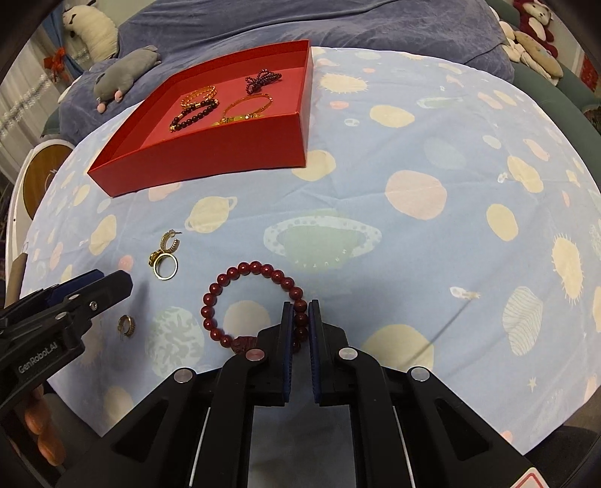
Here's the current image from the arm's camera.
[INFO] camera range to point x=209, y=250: 0.15 m
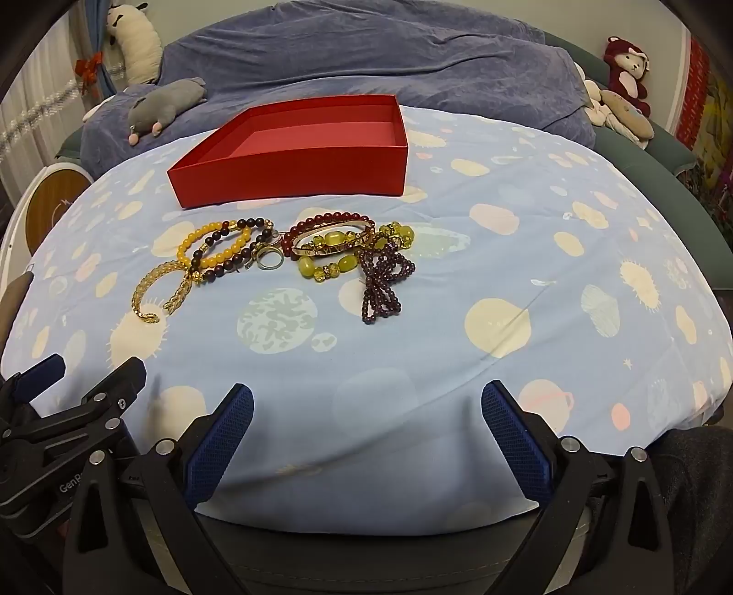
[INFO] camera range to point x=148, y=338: 0.16 m
